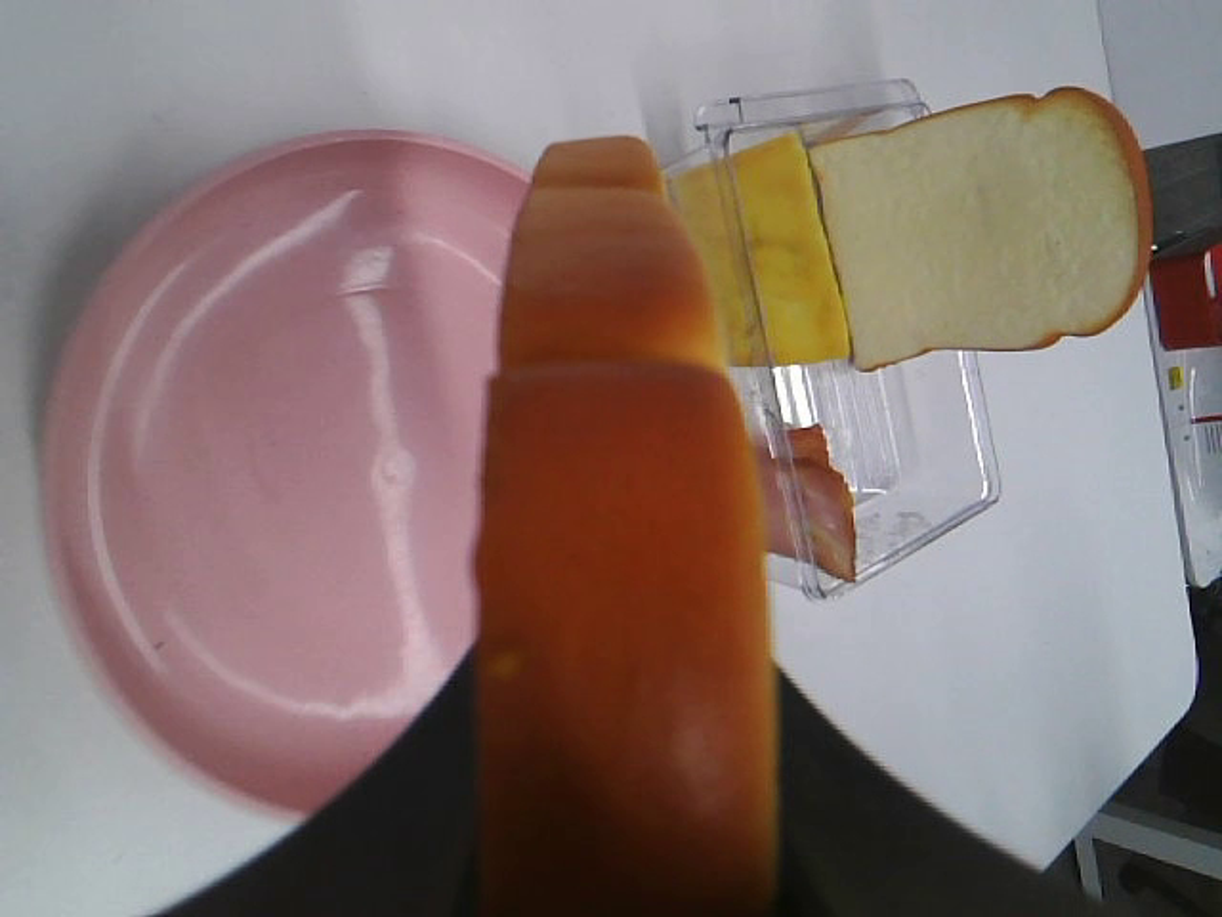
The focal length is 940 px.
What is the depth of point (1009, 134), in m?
0.37
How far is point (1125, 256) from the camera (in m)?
0.36
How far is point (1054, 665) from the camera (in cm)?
56.1
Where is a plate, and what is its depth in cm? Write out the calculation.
Pixel: (264, 411)
Opposite edges: (229, 786), (305, 139)
Span in the image = sqrt((305 - 229)^2 + (786 - 139)^2) = 651 px
Real span: about 18.2 cm
Distance = focal length * real span / span in the image = 940 * 18.2 / 651 = 26.3 cm
